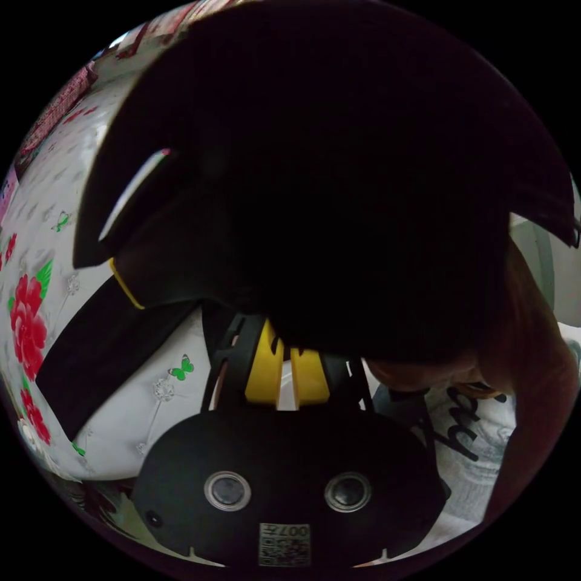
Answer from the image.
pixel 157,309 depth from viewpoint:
201 millimetres
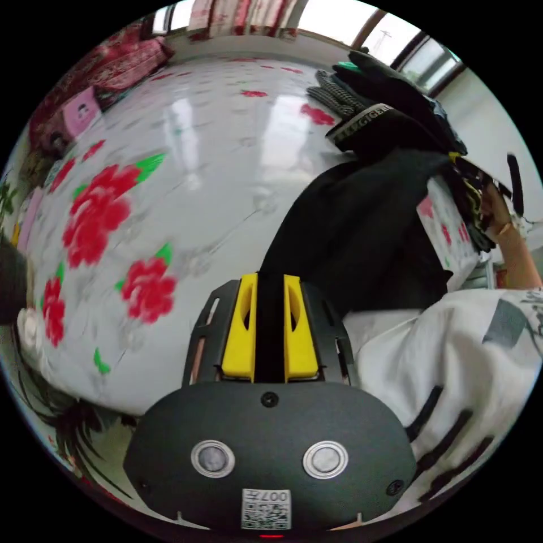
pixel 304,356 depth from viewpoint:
67 millimetres
